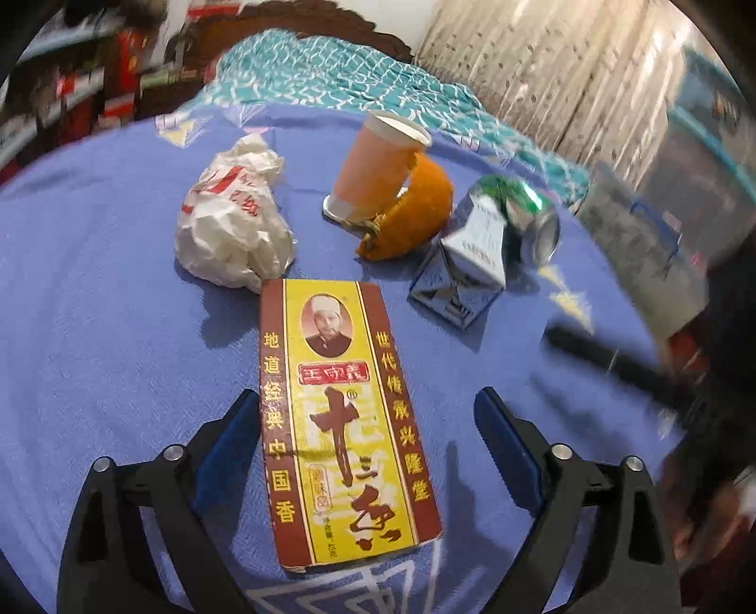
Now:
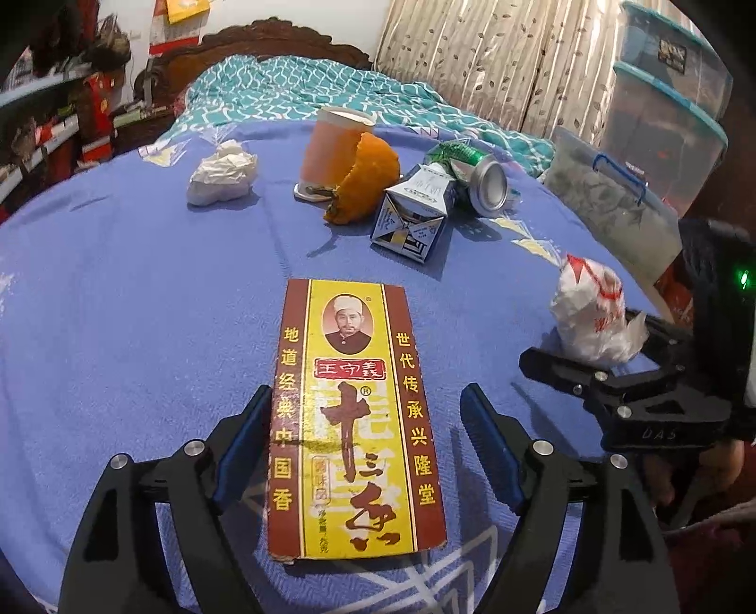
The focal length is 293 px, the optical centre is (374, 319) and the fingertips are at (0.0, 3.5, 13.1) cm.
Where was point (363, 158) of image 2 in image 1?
[416, 190]
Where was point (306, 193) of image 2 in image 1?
[339, 215]
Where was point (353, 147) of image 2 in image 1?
[399, 167]
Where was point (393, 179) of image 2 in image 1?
[444, 219]
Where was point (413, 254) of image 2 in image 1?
[455, 318]
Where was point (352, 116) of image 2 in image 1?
[405, 129]
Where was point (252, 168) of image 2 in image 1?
[276, 174]
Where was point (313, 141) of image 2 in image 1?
[356, 153]
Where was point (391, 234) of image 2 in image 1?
[435, 292]
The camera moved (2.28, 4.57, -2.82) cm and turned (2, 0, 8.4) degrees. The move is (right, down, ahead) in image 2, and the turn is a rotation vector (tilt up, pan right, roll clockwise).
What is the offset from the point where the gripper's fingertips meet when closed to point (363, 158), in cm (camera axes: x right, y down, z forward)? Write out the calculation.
Match in image 1: (416, 190)
Lens distortion: too large to triangulate
Depth ≈ 20.1 cm
Right of the camera ≈ -0.9 cm
Down from the camera ≈ -12.4 cm
From the fingertips = (right, down, depth) − fingertips = (-0.9, -12.4, 20.1) − (0.0, 3.5, 13.1) = (-0.9, -15.9, 7.0) cm
Between the fingers? no
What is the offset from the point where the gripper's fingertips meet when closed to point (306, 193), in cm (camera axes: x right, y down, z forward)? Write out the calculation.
Match in image 1: (339, 215)
Lens distortion: too large to triangulate
Depth ≈ 24.5 cm
Right of the camera ≈ -6.2 cm
Down from the camera ≈ -11.5 cm
From the fingertips = (right, down, depth) − fingertips = (-6.2, -11.5, 24.5) − (0.0, 3.5, 13.1) = (-6.2, -15.0, 11.4) cm
Between the fingers? no
